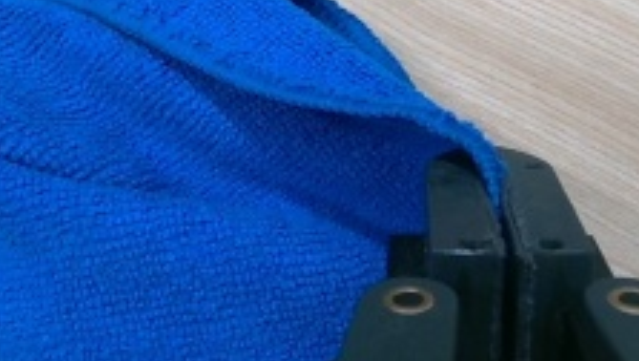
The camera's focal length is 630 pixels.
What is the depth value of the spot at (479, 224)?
approximately 3.2 inches
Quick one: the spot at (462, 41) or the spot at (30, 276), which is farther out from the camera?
the spot at (462, 41)
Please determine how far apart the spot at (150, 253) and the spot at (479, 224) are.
approximately 2.4 inches
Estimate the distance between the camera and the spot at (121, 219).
approximately 4.7 inches
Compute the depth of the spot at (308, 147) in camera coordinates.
approximately 4.8 inches
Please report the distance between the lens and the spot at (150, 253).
approximately 4.6 inches
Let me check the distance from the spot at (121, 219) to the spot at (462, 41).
approximately 4.1 inches
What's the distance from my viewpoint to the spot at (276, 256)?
approximately 4.5 inches
